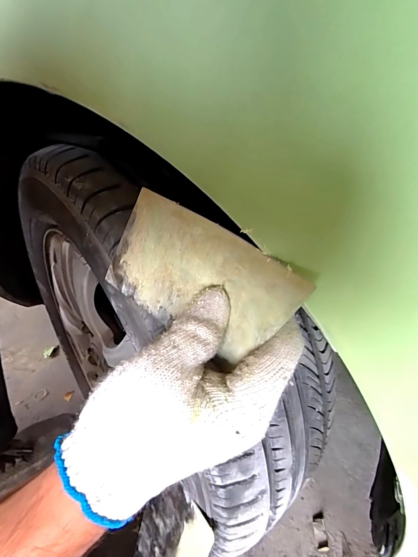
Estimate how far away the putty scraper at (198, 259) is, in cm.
18.2
